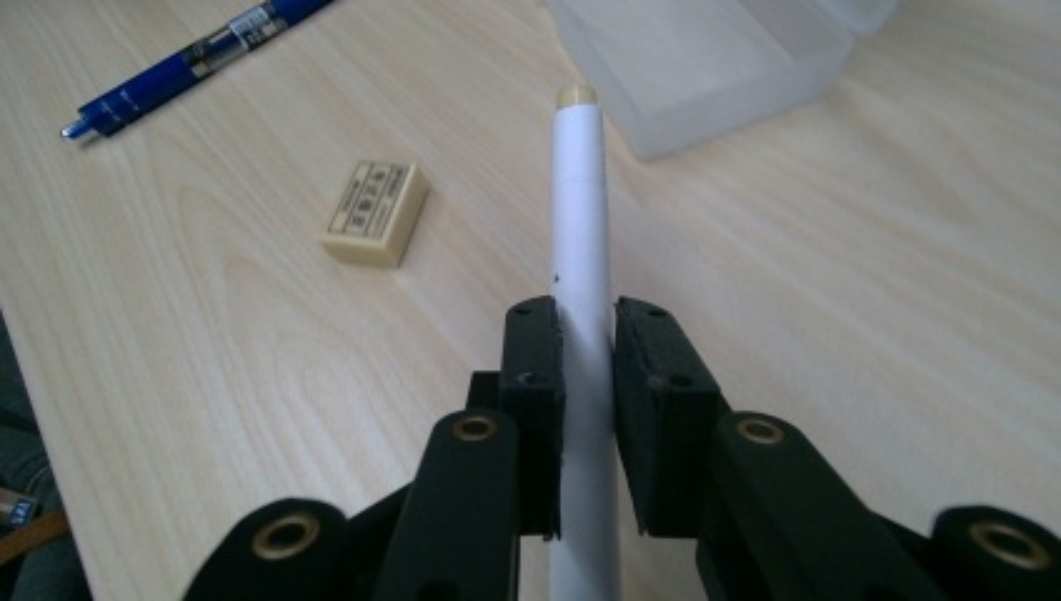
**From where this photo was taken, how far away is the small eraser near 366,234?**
6 inches

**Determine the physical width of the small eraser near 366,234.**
1 inch

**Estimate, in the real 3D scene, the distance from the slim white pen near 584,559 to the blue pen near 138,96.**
10 inches

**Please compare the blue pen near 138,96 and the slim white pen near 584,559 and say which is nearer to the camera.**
the slim white pen

